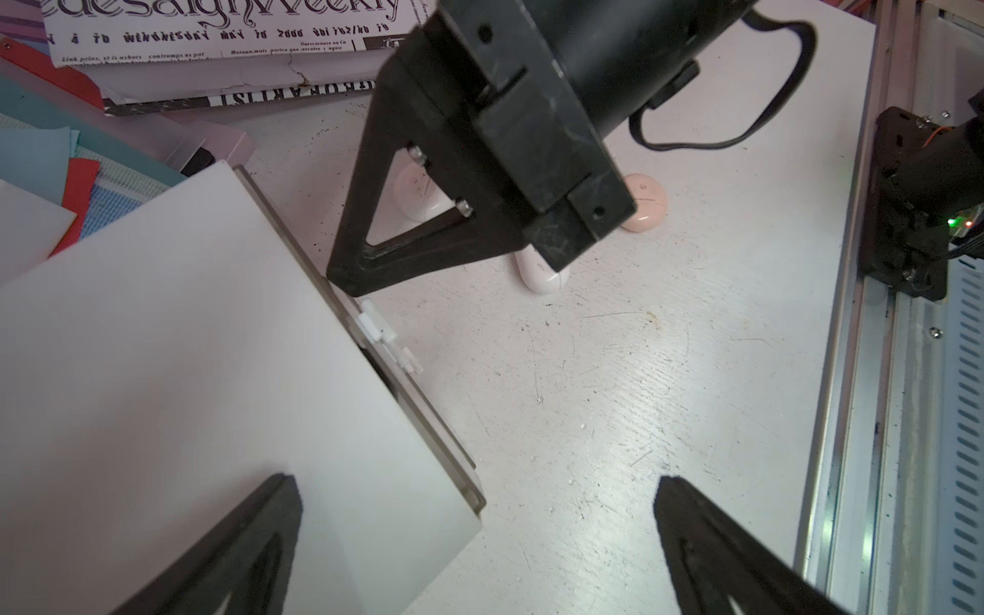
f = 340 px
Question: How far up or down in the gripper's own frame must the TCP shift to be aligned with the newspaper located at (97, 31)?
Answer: 13.4 centimetres up

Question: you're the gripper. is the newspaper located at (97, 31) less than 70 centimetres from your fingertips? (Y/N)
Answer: Y

